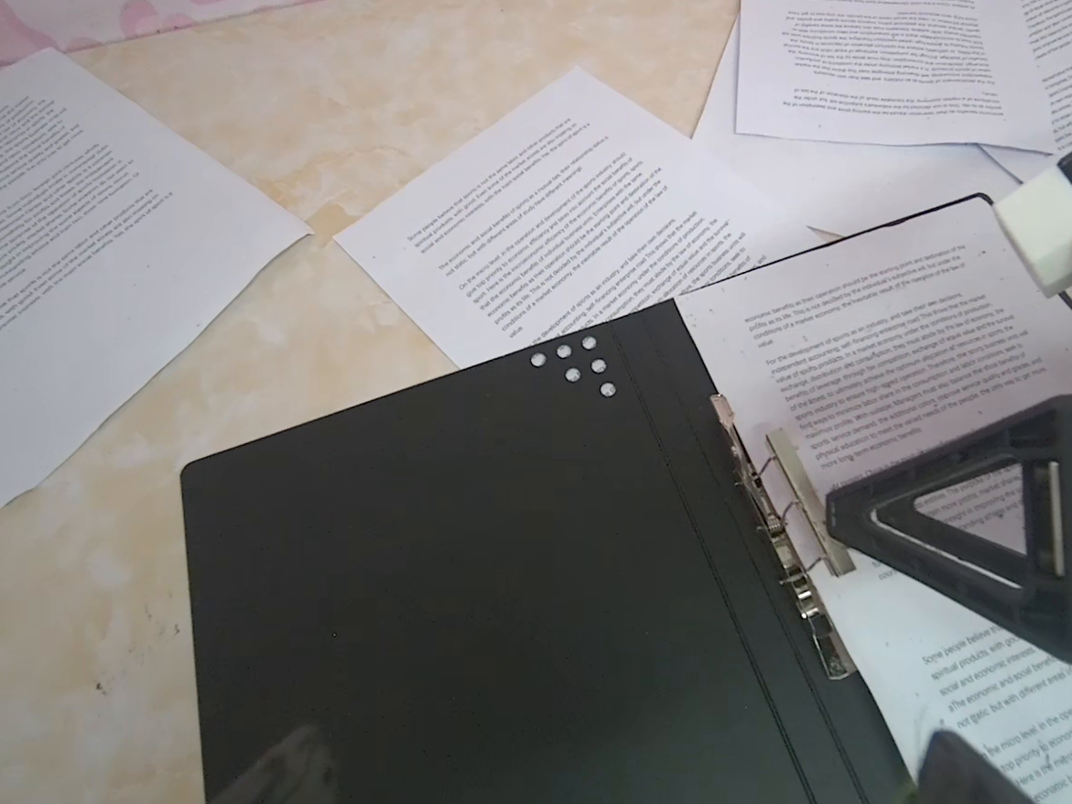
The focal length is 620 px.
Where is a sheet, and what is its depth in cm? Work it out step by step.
Location: (882, 19)
Edge pixels: (740, 7), (1025, 22)
Size in pixels = sqrt((1025 - 740)^2 + (22 - 7)^2) = 285 px
True size: about 21.3 cm
Depth = focal length * true size / size in pixels = 620 * 21.3 / 285 = 46.3 cm
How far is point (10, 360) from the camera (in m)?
0.344
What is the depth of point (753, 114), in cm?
42.0
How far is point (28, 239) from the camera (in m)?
0.382
